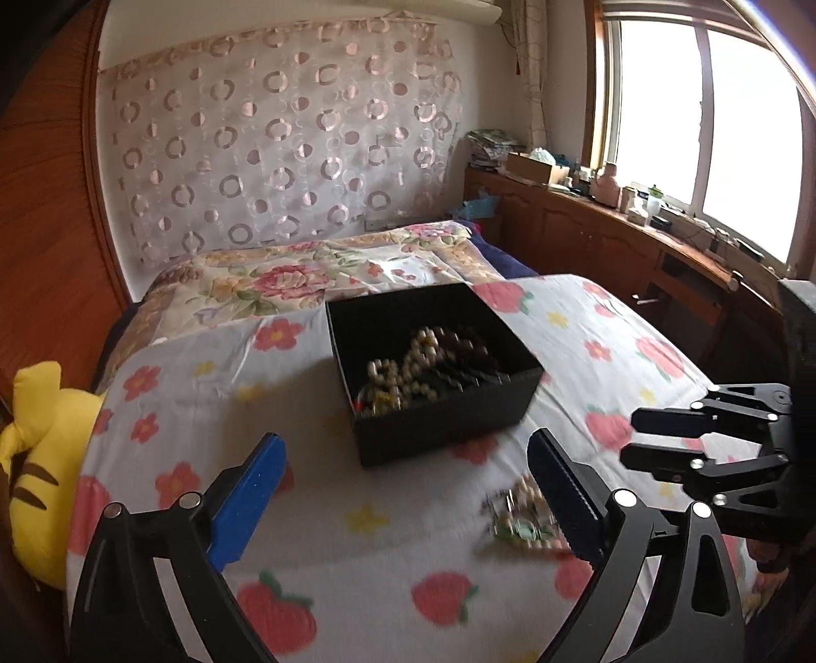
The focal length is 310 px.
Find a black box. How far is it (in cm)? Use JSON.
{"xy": [370, 328], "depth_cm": 27.1}
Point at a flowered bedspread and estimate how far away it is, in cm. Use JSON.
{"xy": [358, 565], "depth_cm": 14.4}
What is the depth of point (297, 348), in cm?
29.2
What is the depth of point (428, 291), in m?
0.27
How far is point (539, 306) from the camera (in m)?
0.36
